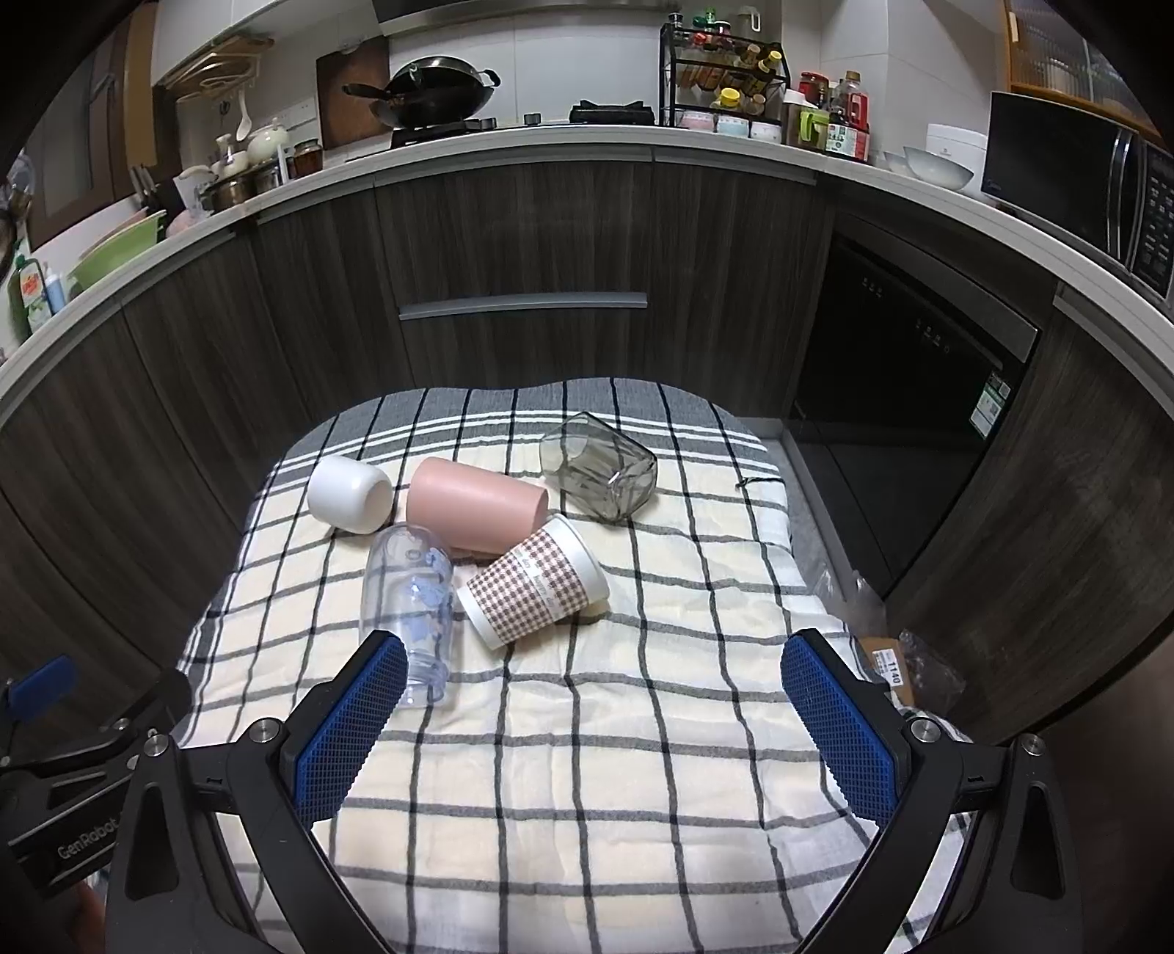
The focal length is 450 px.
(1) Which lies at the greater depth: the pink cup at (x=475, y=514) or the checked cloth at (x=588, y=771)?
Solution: The pink cup
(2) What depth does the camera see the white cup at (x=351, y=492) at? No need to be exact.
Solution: Around 0.36 meters
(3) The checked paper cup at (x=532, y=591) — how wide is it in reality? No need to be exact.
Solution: Around 0.06 meters
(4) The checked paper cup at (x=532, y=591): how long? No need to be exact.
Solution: Around 0.09 meters
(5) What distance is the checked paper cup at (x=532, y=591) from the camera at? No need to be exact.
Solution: Around 0.29 meters
